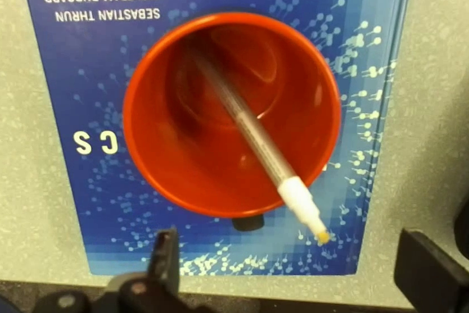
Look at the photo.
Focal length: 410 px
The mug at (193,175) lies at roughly 21 centimeters from the camera.
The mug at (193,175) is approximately 9 centimeters in width.
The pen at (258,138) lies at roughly 19 centimeters from the camera.
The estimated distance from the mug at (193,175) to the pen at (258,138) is 4 centimeters.
